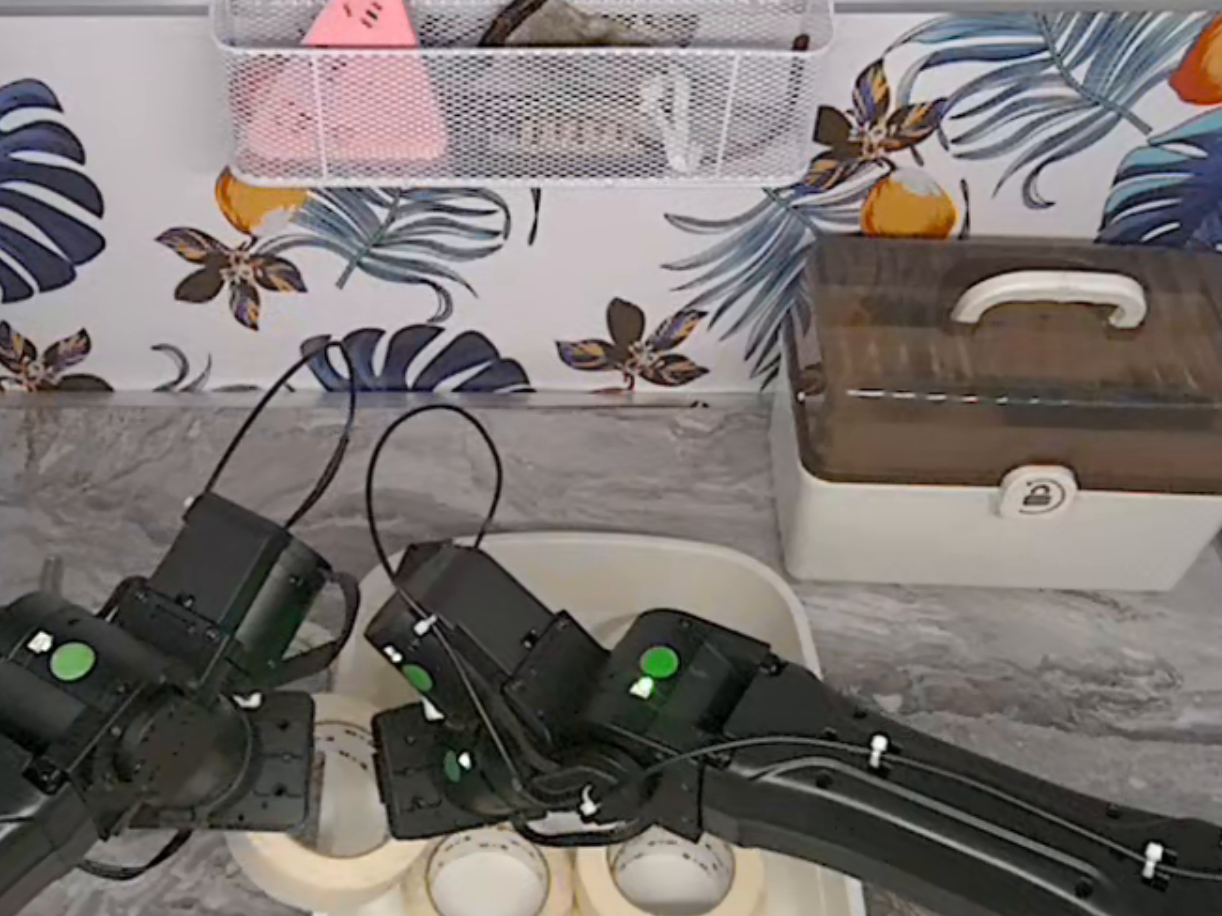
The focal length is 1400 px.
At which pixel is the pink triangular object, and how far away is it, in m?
(359, 92), 0.886 m
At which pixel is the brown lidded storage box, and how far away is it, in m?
(1044, 417), 0.984 m
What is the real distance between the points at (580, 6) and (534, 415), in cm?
38.3
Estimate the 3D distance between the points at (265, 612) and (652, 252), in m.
0.662
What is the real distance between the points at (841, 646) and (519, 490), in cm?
28.9
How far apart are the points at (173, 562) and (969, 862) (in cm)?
32.6
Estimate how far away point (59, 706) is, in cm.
49.2
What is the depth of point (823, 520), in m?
1.032
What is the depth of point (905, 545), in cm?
106.1
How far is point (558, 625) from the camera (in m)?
0.604
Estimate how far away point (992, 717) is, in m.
1.032
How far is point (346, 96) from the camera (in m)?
0.886
